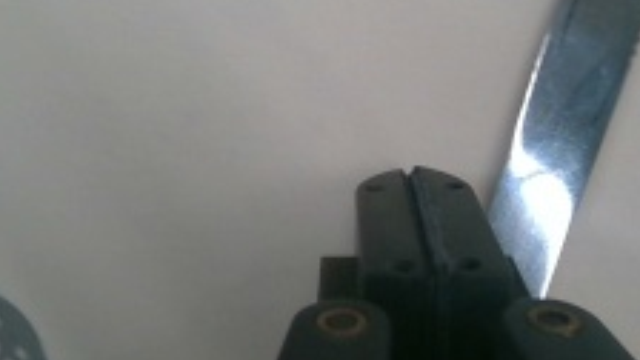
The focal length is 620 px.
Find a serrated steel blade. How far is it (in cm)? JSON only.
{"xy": [581, 87], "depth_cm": 11.1}
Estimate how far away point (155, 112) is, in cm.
12.0
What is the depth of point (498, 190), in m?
0.110
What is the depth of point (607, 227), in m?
0.107
